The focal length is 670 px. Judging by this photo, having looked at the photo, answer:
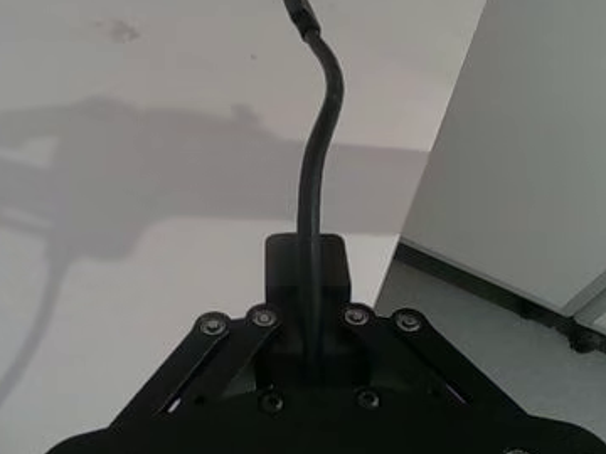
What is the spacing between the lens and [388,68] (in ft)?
1.514

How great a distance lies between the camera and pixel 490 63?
0.942 m

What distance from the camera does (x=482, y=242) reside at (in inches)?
48.28

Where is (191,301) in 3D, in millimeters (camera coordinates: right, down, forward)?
(-52, 35, 311)

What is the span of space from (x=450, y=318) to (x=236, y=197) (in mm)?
1028

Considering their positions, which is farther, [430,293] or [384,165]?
[430,293]

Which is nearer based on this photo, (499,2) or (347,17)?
(347,17)

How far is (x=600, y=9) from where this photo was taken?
0.832m

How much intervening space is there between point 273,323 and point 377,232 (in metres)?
0.226

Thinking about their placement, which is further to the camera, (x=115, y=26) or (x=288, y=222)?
(x=115, y=26)

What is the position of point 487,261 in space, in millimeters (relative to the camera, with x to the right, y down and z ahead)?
(346, 65, 1263)

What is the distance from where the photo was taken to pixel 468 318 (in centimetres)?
132.5

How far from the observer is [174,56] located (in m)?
0.406

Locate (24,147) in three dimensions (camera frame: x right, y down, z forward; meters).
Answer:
(-0.142, -0.041, 0.334)

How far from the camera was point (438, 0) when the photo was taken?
1.751 ft

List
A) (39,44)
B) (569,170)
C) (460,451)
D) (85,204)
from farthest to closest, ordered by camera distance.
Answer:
(569,170), (39,44), (85,204), (460,451)

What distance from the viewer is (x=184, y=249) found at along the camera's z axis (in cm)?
32.7

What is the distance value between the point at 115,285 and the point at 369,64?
0.807 ft

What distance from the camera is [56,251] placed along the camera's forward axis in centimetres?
30.6

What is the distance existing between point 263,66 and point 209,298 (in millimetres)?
177

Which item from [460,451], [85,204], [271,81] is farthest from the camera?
[271,81]

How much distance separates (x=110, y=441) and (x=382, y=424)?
4.5 cm

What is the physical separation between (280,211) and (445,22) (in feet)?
0.827
